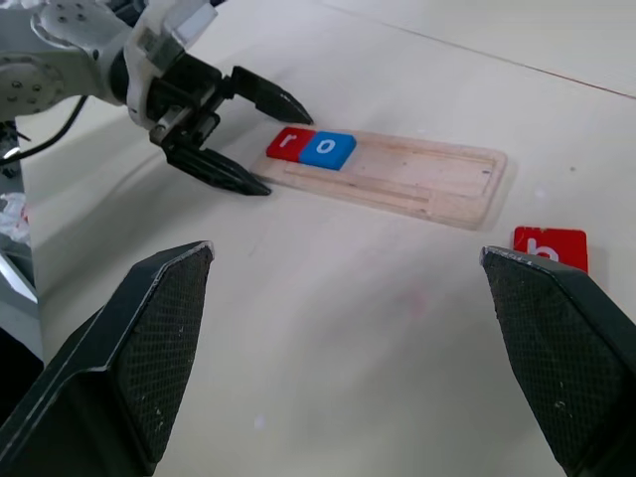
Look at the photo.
The nearer to the camera, of point (324, 418) and point (225, 171), is point (324, 418).
Of point (584, 457) and point (189, 96), the more remote from the camera is point (189, 96).
The actual distance between point (377, 196) and point (584, 457) is close to 0.19 meters.
